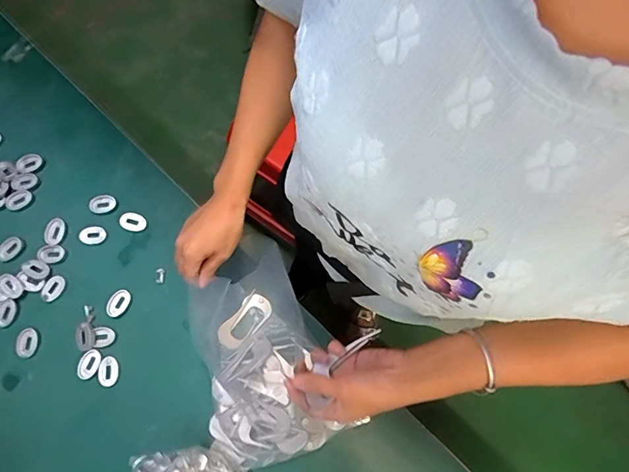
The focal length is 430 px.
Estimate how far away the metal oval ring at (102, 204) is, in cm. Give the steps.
Opposite edges: (88, 204), (117, 204)
Actual size ~ 4.2 cm
Size in the image = 117 - 88 = 29 px
Distance = focal length * actual size / size in the image = 430 * 4.2 / 29 = 62.3 cm
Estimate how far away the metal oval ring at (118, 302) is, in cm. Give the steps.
Opposite edges: (127, 290), (108, 316)
Actual size ~ 4.5 cm
Size in the image = sqrt((127 - 108)**2 + (316 - 290)**2) = 32 px
Distance = focal length * actual size / size in the image = 430 * 4.5 / 32 = 60.5 cm
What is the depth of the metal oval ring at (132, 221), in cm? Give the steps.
Opposite edges: (118, 222), (147, 222)
Actual size ~ 4.2 cm
Size in the image = 147 - 118 = 29 px
Distance = focal length * actual size / size in the image = 430 * 4.2 / 29 = 62.3 cm
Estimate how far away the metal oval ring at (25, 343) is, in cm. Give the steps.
Opposite edges: (28, 327), (28, 358)
Actual size ~ 4.2 cm
Size in the image = 358 - 327 = 31 px
Distance = focal length * actual size / size in the image = 430 * 4.2 / 31 = 58.3 cm
